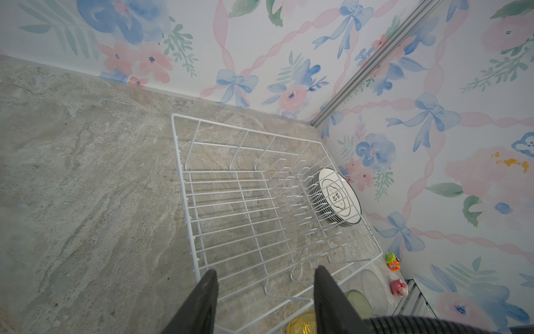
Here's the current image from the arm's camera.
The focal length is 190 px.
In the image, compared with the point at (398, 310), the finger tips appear higher.
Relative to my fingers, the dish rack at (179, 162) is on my left.
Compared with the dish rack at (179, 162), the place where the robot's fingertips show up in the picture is lower.
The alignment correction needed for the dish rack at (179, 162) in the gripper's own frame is 0.119 m left and 0.024 m down.
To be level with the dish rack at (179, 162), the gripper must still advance 0.190 m.
